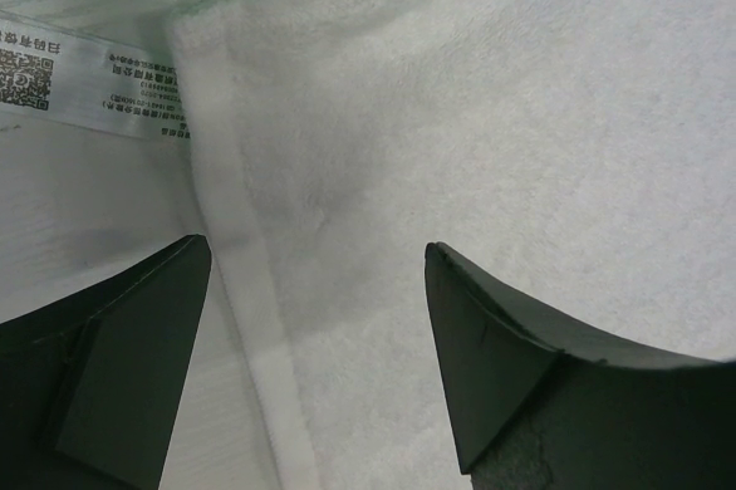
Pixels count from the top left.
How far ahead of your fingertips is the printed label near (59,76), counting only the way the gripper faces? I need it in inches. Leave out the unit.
1.3
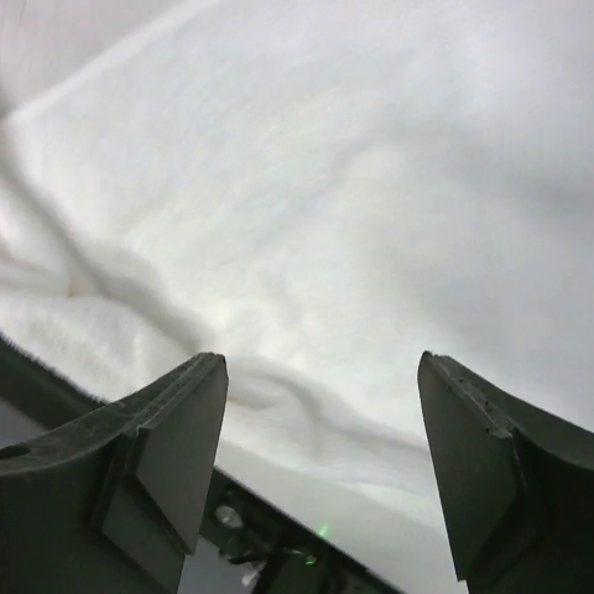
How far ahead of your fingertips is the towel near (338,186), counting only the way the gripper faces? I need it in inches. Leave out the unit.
4.6
